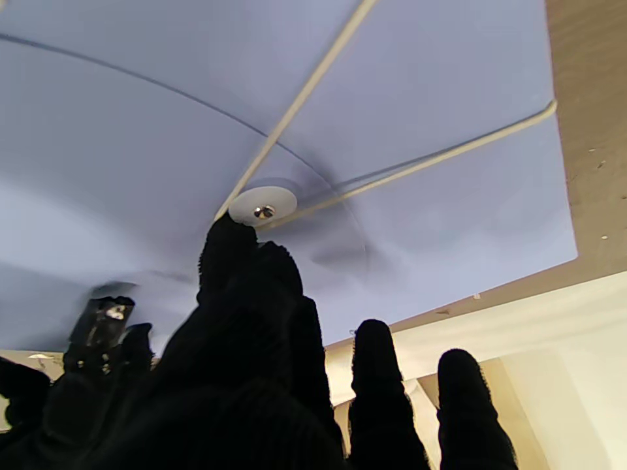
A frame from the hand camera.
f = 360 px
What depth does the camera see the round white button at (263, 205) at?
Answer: 12.6 centimetres
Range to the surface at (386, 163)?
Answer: 11.4 centimetres
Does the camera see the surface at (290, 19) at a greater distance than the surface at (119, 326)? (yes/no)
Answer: no
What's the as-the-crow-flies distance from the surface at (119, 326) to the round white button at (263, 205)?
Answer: 8.2 centimetres
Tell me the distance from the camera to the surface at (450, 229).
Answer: 15.3 centimetres
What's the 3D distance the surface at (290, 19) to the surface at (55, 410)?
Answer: 15.3 centimetres
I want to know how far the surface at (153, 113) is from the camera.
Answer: 9.2 centimetres
